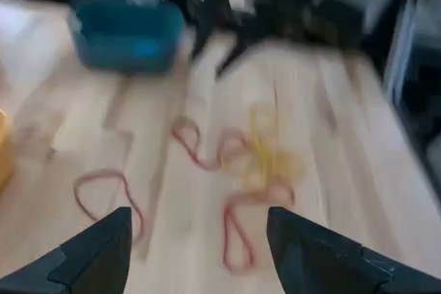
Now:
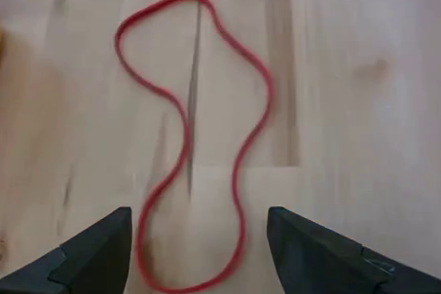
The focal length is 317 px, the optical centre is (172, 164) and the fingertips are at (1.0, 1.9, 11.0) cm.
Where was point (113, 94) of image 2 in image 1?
[67, 214]
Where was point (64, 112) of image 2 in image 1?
[39, 218]
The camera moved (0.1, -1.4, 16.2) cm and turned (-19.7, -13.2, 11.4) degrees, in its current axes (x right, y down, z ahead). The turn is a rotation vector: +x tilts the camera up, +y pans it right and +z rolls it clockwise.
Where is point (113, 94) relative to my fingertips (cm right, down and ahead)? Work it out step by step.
Same point in image 1: (67, 214)
Lens distortion: small
Corrected for the turn = (67, 214) rotated by (19.7, 13.2, -11.4) degrees = (145, 116)
Disparity in x = 145 - 113 = 32 px
Pixels from centre = 145 - 172 = -27 px
Depth = (focal length * move right - pixels from centre * move ahead) / disparity = (317 * 0.1 - (-27) * 16.2) / 32 = (31.7 - (-437.4)) / 32 = 469.1 / 32 = 14.7 cm
Right of the camera = (x - centre x) * depth / focal length = (113 - 172) * 14.7 / 317 = -2.7 cm
Down from the camera = (y - centre y) * depth / focal length = (94 - 164) * 14.7 / 317 = -3.2 cm
Offset = (right, down, depth) - fingertips = (-2.7, -3.2, 14.7) - (1.0, 1.9, 11.0) = (-3.7, -5.1, 3.7) cm
Between the fingers? no
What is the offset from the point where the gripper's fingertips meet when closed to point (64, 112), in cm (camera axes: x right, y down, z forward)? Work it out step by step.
Same point in image 1: (39, 218)
Lens distortion: small
Corrected for the turn = (39, 218) rotated by (19.7, 13.2, -11.4) degrees = (121, 125)
Disparity in x = 121 - 64 = 57 px
Pixels from centre = 121 - 172 = -51 px
Depth = (focal length * move right - pixels from centre * move ahead) / disparity = (317 * 0.1 - (-51) * 16.2) / 57 = (31.7 - (-826.2)) / 57 = 857.9 / 57 = 15.1 cm
Right of the camera = (x - centre x) * depth / focal length = (64 - 172) * 15.1 / 317 = -5.1 cm
Down from the camera = (y - centre y) * depth / focal length = (112 - 164) * 15.1 / 317 = -2.5 cm
Offset = (right, down, depth) - fingertips = (-5.1, -2.5, 15.1) - (1.0, 1.9, 11.0) = (-6.1, -4.4, 4.1) cm
Between the fingers? no
